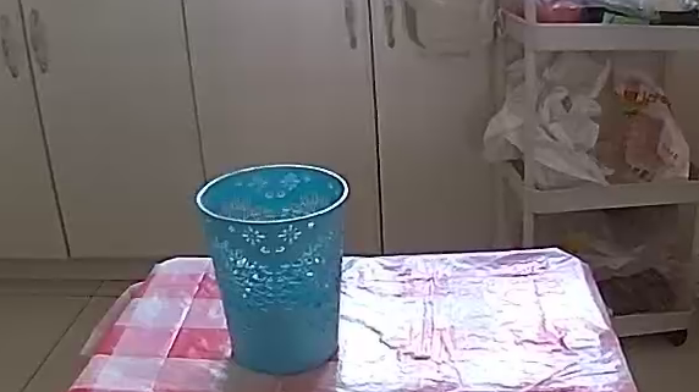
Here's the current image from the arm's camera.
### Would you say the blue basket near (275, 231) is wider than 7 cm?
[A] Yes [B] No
[A] Yes

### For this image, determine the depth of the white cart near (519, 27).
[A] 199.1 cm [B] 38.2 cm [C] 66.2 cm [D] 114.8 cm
[D] 114.8 cm

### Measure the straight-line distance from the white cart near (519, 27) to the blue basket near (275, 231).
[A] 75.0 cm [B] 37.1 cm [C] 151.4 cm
[A] 75.0 cm

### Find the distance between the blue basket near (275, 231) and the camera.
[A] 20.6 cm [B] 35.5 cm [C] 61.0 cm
[C] 61.0 cm

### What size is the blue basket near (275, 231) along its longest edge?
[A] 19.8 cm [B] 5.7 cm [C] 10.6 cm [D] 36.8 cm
[A] 19.8 cm

